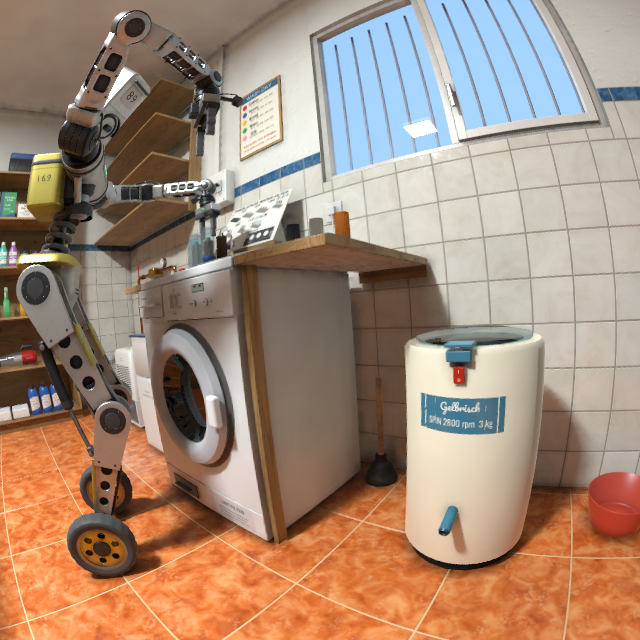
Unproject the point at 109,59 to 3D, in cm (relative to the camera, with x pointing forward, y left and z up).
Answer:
(47.7, 47.3, 58.6)

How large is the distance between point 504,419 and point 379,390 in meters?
0.62

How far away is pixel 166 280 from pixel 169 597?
0.96 metres

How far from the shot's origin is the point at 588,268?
2.654 ft

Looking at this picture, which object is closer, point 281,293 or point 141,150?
point 281,293

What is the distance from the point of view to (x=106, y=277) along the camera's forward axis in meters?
2.51

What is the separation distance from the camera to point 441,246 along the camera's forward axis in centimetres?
111.2

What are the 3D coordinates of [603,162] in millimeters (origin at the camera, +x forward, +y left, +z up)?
(719, -926, 514)

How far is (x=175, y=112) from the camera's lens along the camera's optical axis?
206.4cm

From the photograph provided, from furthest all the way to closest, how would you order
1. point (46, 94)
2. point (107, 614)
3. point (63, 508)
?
1. point (46, 94)
2. point (63, 508)
3. point (107, 614)

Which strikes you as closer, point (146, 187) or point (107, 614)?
point (107, 614)

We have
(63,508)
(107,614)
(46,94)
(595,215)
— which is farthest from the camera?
(46,94)

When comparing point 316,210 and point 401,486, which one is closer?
point 401,486

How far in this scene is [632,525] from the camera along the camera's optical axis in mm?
494

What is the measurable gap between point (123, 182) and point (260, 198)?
119.2 centimetres

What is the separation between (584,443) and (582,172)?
90.8 centimetres

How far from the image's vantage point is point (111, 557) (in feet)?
2.06

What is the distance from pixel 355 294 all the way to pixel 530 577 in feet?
3.83

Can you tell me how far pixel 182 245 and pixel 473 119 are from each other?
5.20 metres

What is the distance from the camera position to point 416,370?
2.361ft

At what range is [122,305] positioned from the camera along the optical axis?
264.0 cm

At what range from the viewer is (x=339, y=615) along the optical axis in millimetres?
555

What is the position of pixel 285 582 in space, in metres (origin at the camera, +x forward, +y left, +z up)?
(0.680, 0.090, -0.688)
